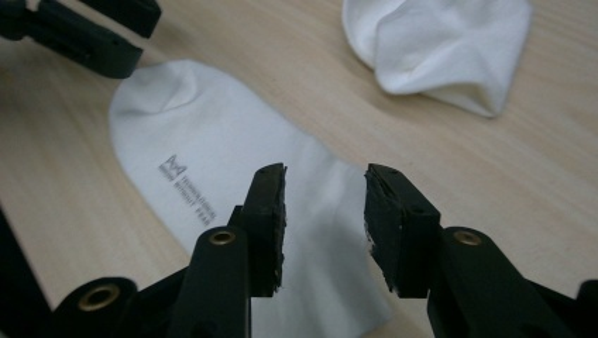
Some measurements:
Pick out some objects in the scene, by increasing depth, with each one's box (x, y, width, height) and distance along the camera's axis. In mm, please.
- white sock: [343, 0, 189, 117], 158 mm
- white sock: [110, 61, 279, 277], 166 mm

